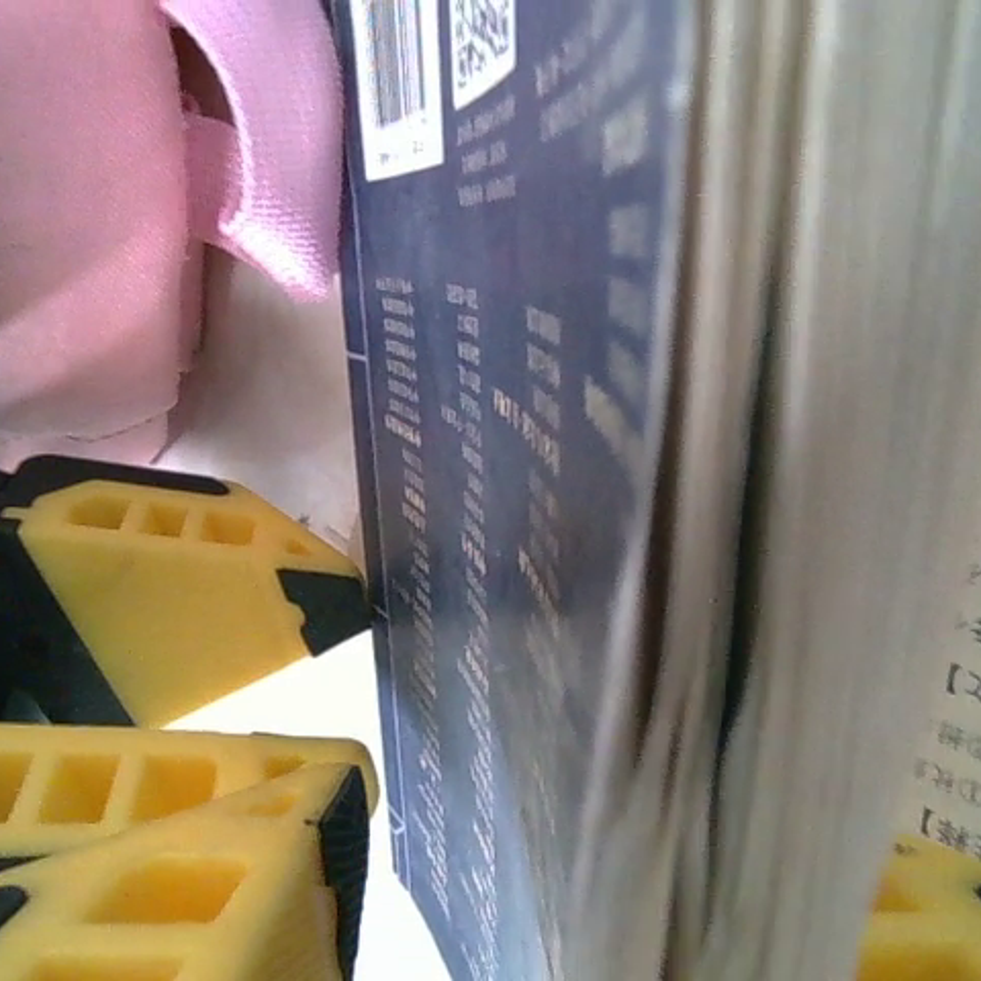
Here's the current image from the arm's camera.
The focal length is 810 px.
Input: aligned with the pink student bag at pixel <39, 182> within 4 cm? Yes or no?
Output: no
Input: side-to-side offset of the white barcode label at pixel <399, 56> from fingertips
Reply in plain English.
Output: That's 1.3 cm to the left.
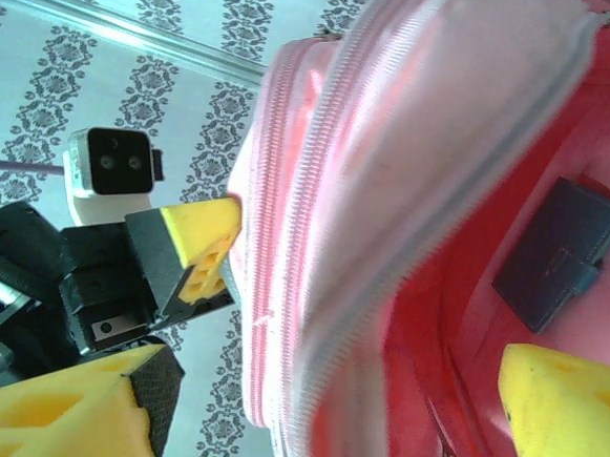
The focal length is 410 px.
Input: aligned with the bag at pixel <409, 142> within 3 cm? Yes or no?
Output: no
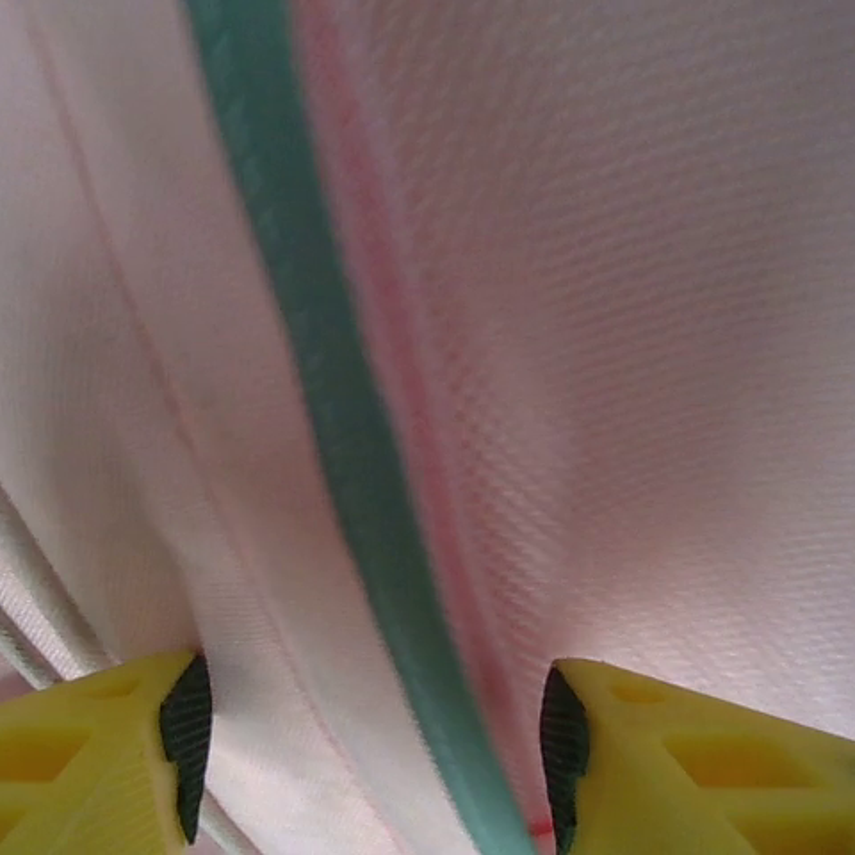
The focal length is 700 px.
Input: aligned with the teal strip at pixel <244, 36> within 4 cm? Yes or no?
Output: no
